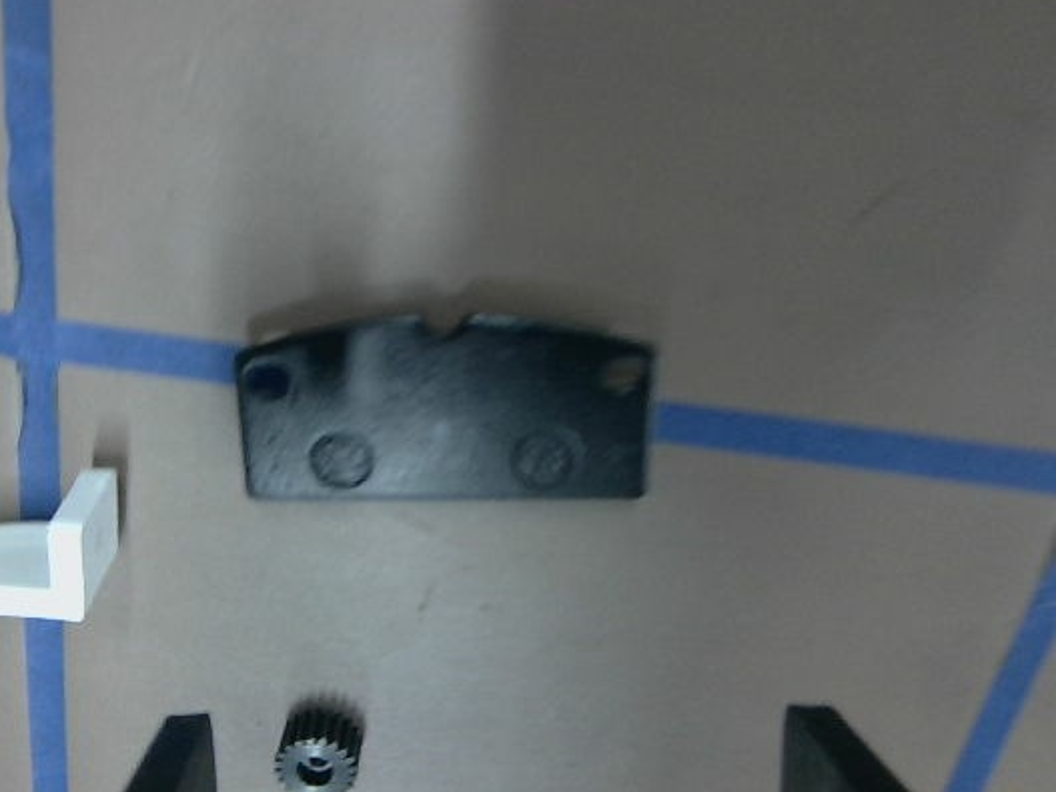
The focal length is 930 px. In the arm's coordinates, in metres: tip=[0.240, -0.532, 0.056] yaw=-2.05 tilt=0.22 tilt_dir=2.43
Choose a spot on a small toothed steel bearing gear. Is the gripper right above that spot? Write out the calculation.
Small toothed steel bearing gear: at (319, 754)
Going straight down, the gripper lands at: (486, 548)
Offset right in the image ≈ -0.042 m
Offset up in the image ≈ -0.053 m
Image right, in the arm's axes = (cos(yaw), sin(yaw)) = (cos(-2.05), sin(-2.05)) = (-0.461, -0.887)
Image up, in the arm's axes = (-sin(yaw), cos(yaw)) = (0.887, -0.461)
Move = offset right * image right + offset up * image up = -0.042 * (-0.461, -0.887) + (-0.053) * (0.887, -0.461) = (-0.028, 0.062) m
Target = tip + move = (0.240, -0.532) + (-0.028, 0.062) = (0.212, -0.470) m
Distance to move = sqrt((-0.028)^2 + 0.062^2) = 0.068 m
Lined up (within 0.02 m)? 0.068 >= 0.02, so no
